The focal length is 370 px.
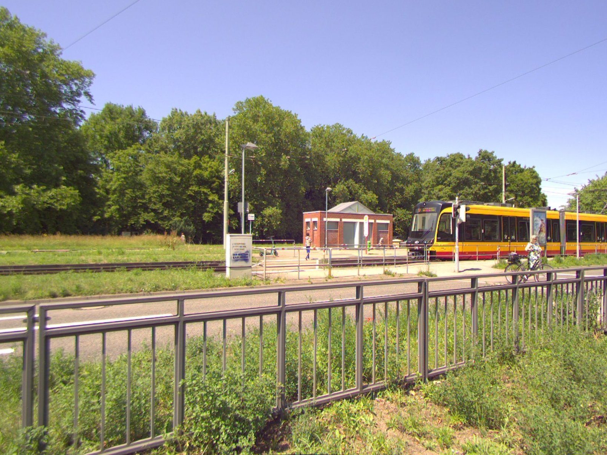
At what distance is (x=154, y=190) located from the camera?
156 ft

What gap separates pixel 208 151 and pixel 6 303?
175ft

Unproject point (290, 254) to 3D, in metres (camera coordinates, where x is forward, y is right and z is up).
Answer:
(22.95, -0.82, -1.63)

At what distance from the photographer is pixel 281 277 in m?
12.2

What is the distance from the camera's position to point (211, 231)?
2120 inches

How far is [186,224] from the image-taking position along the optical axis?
48.8m

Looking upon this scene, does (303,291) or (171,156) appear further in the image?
(171,156)

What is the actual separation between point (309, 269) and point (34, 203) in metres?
32.9

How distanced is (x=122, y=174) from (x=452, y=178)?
52285mm

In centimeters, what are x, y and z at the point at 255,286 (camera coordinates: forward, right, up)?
(1122, -143, -171)

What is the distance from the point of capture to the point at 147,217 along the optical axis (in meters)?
49.1

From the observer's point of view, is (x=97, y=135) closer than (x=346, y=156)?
Yes

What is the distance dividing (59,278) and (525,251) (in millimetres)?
14240

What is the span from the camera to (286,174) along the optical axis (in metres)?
61.0

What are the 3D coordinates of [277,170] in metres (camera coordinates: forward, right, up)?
(59.25, -4.13, 8.66)

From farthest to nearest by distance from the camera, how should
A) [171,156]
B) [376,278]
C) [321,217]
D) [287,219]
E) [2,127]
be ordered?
[287,219] → [171,156] → [2,127] → [321,217] → [376,278]

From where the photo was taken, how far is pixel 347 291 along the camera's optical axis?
10.2 metres

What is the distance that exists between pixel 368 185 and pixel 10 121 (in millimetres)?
53432

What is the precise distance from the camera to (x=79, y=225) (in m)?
42.0

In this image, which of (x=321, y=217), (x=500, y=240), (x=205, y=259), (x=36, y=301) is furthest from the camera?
(x=321, y=217)

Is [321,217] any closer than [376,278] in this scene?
No

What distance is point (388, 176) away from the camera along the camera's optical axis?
237 ft

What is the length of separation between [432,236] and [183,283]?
14.4 m
